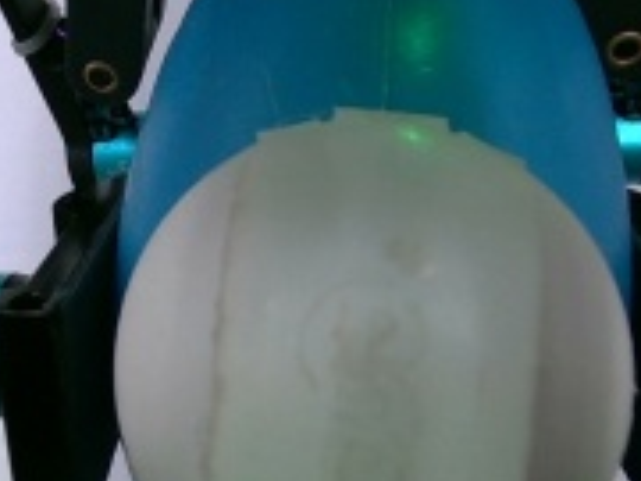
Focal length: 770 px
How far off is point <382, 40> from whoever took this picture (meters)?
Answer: It's about 0.077 m away.
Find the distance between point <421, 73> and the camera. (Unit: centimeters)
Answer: Looks like 7.6 cm.
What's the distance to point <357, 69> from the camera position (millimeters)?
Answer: 76 mm.
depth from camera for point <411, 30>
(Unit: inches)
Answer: I'd say 3.0 in.
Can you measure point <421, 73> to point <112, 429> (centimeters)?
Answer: The distance is about 5.5 cm.
